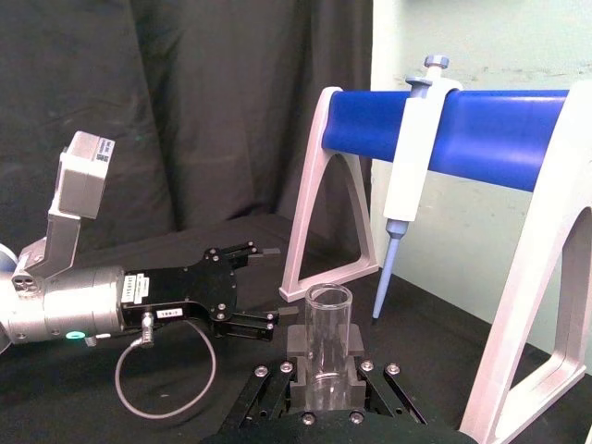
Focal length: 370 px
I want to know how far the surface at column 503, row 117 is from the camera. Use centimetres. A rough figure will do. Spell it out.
twenty-seven centimetres

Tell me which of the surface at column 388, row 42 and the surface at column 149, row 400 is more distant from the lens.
the surface at column 388, row 42

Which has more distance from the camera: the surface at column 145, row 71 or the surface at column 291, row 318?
the surface at column 145, row 71

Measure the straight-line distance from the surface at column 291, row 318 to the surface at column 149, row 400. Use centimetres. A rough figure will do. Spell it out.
sixteen centimetres

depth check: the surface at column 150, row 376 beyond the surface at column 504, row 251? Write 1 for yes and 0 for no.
0

